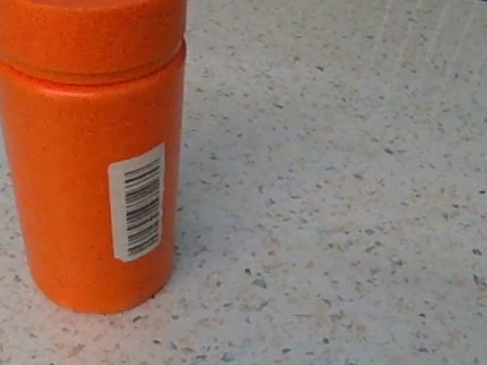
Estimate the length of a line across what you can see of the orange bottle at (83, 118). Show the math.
True size ≈ 4.9 cm
Edges: (0, 118), (182, 118)
Apparent size = 182 - 0 = 182 px
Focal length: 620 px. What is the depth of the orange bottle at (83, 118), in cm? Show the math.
Distance = focal length * true size / apparent size = 620 * 4.9 / 182 = 16.7 cm
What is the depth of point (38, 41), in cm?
13.9
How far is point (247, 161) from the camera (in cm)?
27.4
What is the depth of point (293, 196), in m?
0.260
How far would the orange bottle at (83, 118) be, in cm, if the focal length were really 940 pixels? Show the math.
Distance = focal length * true size / apparent size = 940 * 4.9 / 182 = 25.3 cm
